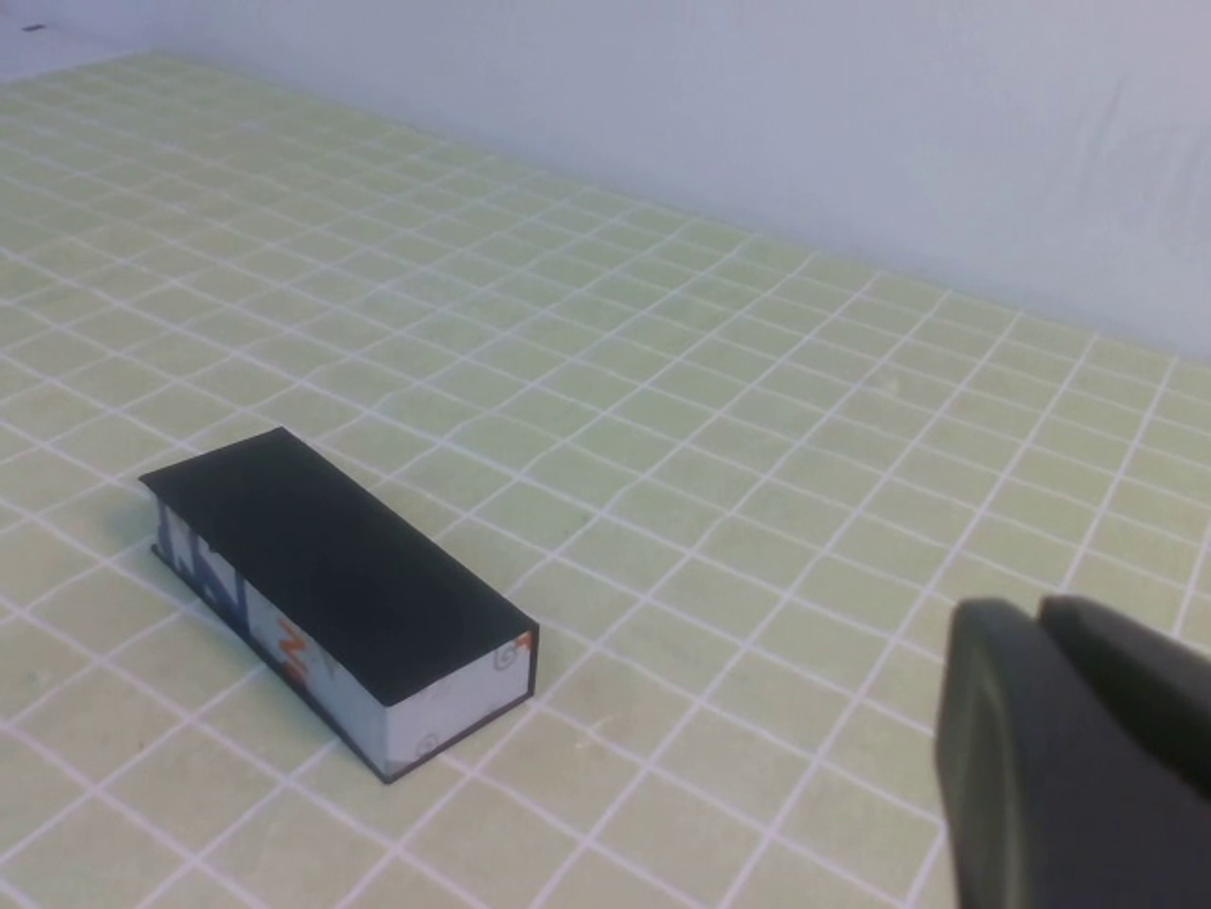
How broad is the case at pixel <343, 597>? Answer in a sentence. That'd be about 7.3 centimeters.
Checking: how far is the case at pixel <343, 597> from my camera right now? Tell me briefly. Estimated at 41.9 centimeters.
